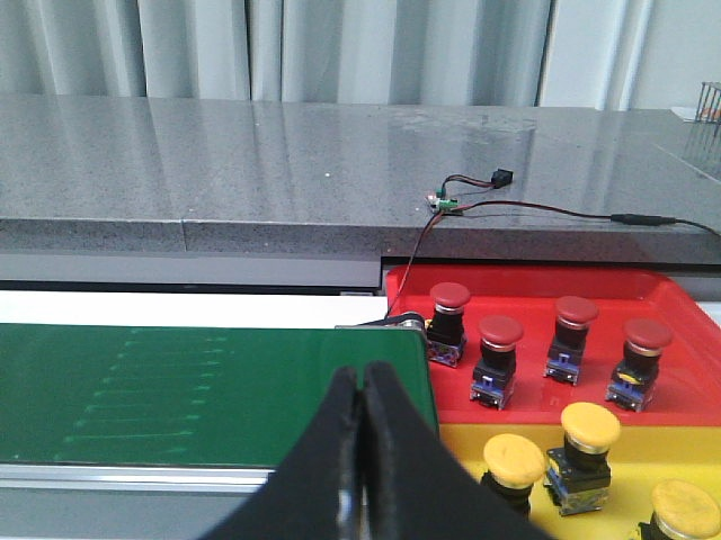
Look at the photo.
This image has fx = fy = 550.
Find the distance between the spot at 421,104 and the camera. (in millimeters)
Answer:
It's about 1223mm away.
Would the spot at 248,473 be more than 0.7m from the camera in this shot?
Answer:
No
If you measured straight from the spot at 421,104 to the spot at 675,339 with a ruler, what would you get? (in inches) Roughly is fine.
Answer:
They're about 31in apart.
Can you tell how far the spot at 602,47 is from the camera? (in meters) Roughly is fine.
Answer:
Approximately 1.12m.
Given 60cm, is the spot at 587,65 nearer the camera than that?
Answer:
No
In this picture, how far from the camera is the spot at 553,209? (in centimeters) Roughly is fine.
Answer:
I'd say 64cm.
